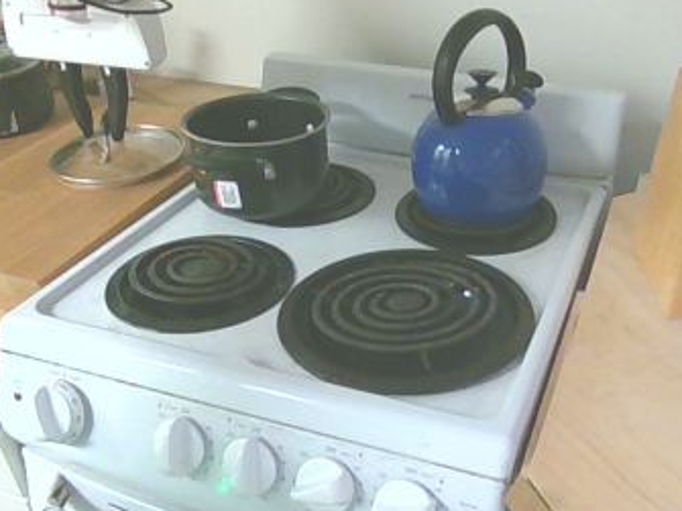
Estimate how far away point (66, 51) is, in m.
0.917
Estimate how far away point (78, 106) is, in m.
0.962
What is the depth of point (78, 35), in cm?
90.0
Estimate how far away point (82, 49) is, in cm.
90.8
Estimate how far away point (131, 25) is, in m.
0.864
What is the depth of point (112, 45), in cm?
89.2
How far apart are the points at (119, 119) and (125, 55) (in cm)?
9.0
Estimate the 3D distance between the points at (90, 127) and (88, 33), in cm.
13.2
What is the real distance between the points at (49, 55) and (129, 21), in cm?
13.5
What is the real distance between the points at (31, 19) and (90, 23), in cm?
8.1
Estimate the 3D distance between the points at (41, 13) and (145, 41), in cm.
13.8
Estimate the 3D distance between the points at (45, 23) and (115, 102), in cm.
11.2
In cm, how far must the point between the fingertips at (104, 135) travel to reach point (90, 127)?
2.1
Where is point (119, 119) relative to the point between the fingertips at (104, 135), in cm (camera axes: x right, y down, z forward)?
2.8, -1.4, -2.9
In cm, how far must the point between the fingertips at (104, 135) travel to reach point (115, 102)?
6.1
